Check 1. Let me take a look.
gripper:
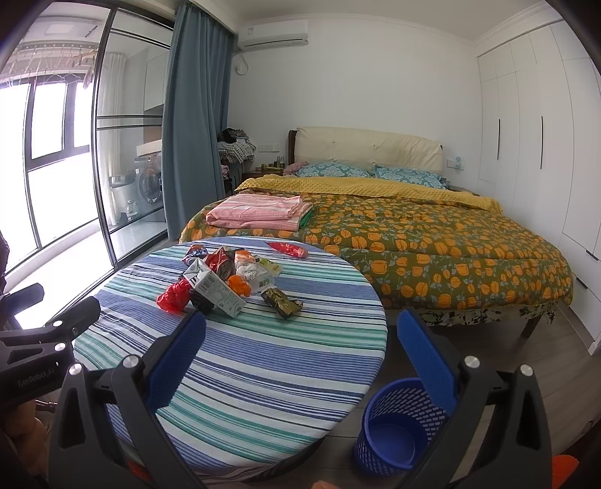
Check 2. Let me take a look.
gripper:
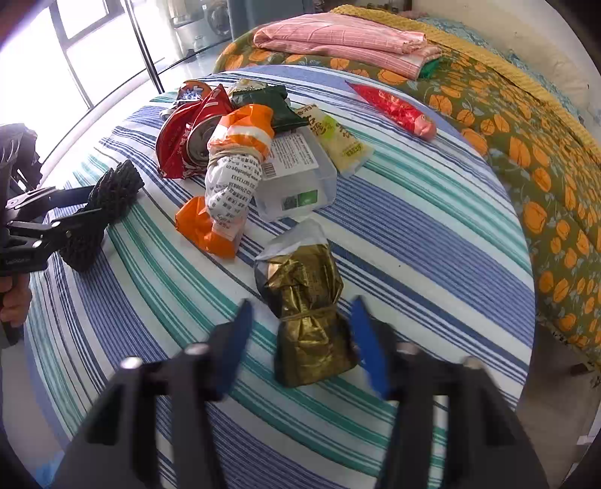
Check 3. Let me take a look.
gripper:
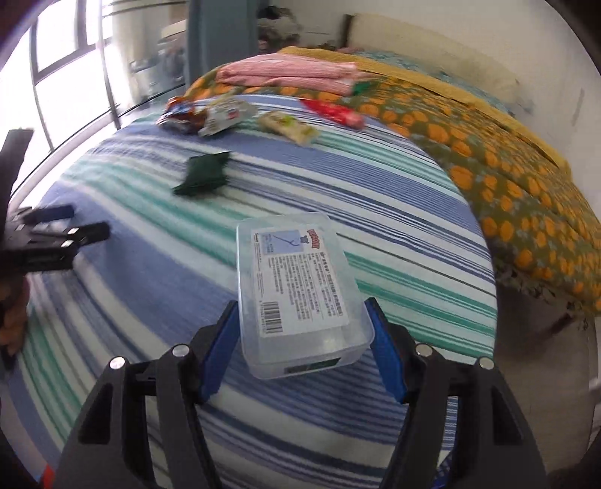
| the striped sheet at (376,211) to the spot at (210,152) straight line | 20.1 cm. |
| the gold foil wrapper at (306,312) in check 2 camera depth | 11.3 cm. |
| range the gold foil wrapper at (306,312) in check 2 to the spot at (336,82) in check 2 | 32.5 cm. |
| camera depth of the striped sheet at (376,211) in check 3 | 19.8 cm. |
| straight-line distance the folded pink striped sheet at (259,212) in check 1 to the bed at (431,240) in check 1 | 60.3 cm. |
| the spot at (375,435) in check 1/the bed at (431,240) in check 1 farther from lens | The bed at (431,240) in check 1. |
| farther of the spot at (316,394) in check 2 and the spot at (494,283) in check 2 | The spot at (494,283) in check 2. |
